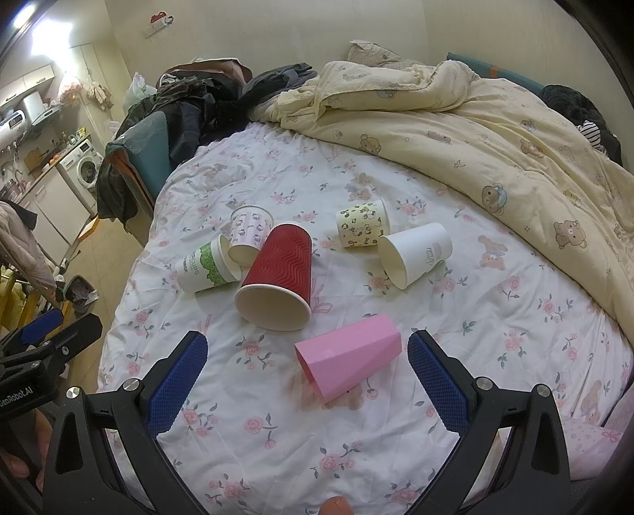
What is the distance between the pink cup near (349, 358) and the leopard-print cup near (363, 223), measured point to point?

7.1 in

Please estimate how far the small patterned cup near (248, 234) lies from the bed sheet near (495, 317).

13.6 in

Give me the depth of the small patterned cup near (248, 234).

13.1 in

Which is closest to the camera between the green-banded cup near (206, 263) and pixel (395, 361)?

Pixel (395, 361)

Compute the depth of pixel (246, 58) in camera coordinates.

41.6 in

